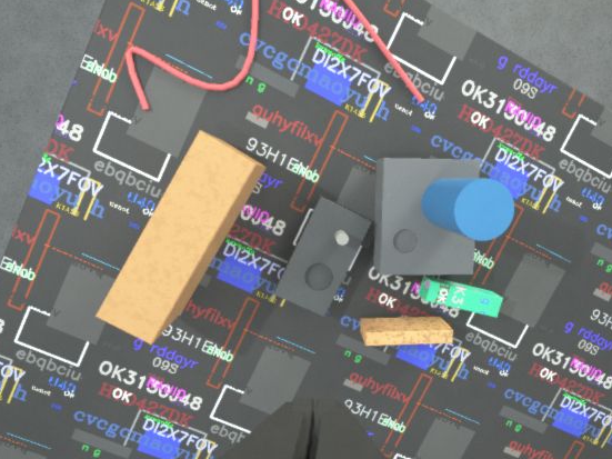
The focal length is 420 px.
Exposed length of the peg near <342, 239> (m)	0.015 meters
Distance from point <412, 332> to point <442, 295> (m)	0.036 meters
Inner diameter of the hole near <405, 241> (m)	0.017 meters
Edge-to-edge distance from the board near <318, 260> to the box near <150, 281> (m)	0.044 meters
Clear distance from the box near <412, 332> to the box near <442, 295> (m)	0.014 meters
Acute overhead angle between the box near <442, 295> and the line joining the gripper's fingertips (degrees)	14 deg
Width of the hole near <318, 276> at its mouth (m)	0.021 meters
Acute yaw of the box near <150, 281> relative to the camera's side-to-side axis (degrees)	59 deg
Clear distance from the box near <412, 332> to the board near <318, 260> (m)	0.029 meters
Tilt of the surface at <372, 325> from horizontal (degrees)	90 deg
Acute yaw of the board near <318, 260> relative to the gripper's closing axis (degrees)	64 deg
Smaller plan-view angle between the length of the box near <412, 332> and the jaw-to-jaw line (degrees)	0 deg
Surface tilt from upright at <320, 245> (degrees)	90 deg
